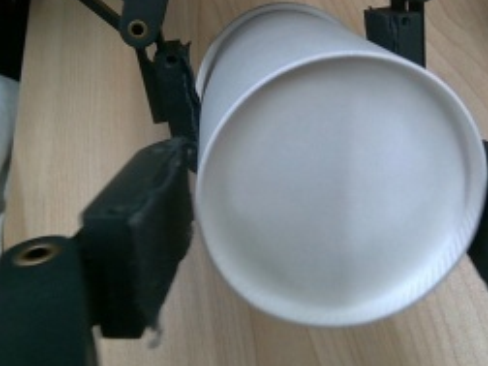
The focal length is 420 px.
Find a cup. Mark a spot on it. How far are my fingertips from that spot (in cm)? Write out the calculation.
Where the fingertips would meet: at (319, 167), depth ≈ 11.2 cm
Cup: at (341, 181), depth ≈ 7.8 cm
Forward = object depth − fingertip depth = 7.8 − 11.2 = -3.4 cm
Right of the fingertips ≈ 0.2 cm
Down from the fingertips ≈ 0.0 cm
Distance = √(forward² + right² + down²) = √((-3.4)² + 0.2² + 0.0²) = 3.4 cm
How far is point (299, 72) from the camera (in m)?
0.071
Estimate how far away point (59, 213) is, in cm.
21.0
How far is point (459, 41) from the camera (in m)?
0.215
